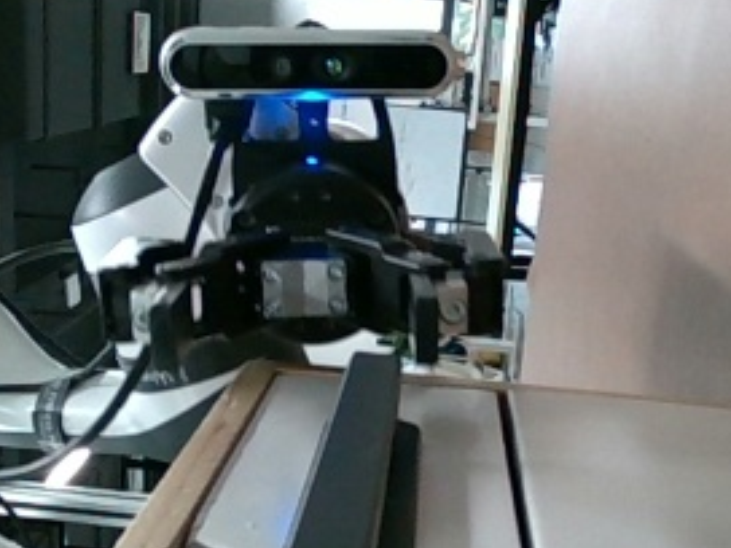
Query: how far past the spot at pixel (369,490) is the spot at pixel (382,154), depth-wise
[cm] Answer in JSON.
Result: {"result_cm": 23.5}
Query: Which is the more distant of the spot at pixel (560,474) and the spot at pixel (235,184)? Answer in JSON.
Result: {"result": "spot at pixel (235,184)"}
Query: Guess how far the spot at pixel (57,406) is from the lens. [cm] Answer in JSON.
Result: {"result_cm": 53.0}
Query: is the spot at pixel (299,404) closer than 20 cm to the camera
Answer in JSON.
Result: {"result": false}
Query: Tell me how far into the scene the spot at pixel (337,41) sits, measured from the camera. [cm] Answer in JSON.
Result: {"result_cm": 40.0}
